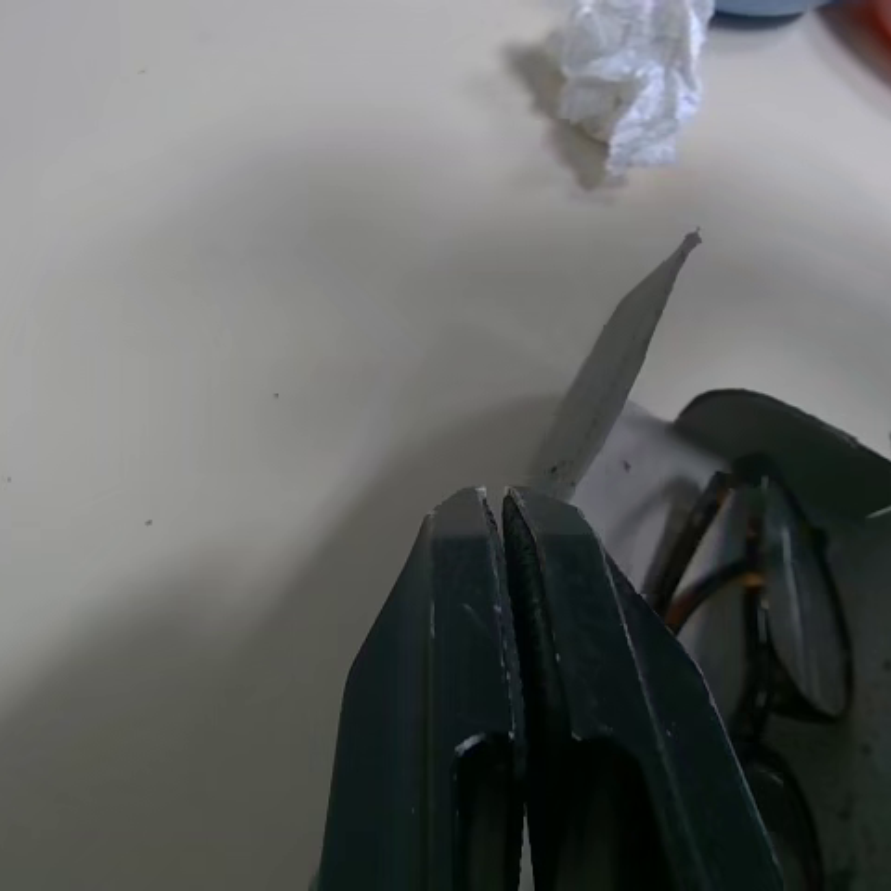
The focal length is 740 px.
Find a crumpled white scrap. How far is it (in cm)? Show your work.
Position in the image: (635, 77)
Endpoints: (559, 90), (698, 90)
Size in pixels = 698 - 559 = 139 px
Physical size ≈ 4.5 cm
Depth = focal length × physical size / size in pixels = 740 × 4.5 / 139 = 24.0 cm
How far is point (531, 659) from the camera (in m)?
0.066
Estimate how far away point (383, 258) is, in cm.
19.4
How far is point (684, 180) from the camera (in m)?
0.249
